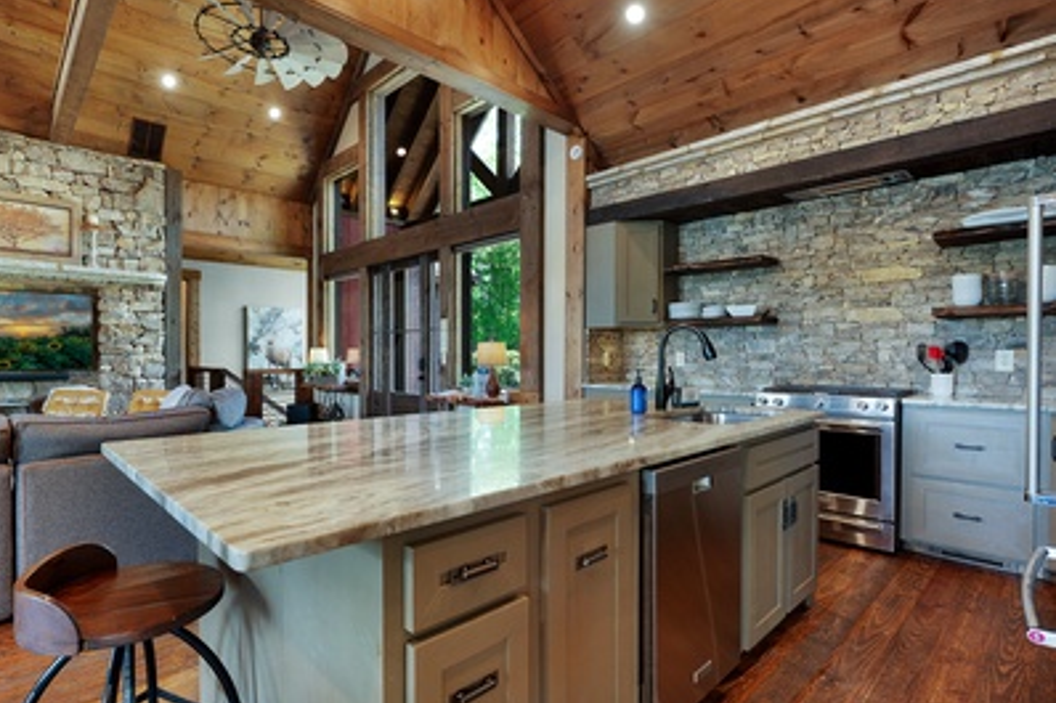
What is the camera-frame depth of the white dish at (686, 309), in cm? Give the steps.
Opposite edges: (667, 311), (701, 309)
Real size parallel to the image plane ≈ 28.1 cm
Size in pixels = √((701 - 667)² + (311 - 309)²) = 34 px
Focal length ≈ 580 px
Depth = focal length × real size / size in pixels = 580 × 28.1 / 34 = 479.4 cm
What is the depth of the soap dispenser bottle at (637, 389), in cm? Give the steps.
Opposite edges: (638, 369), (638, 415)
Real size parallel to the image plane ≈ 20.9 cm
Size in pixels = 415 - 369 = 46 px
Depth = focal length × real size / size in pixels = 580 × 20.9 / 46 = 263.5 cm
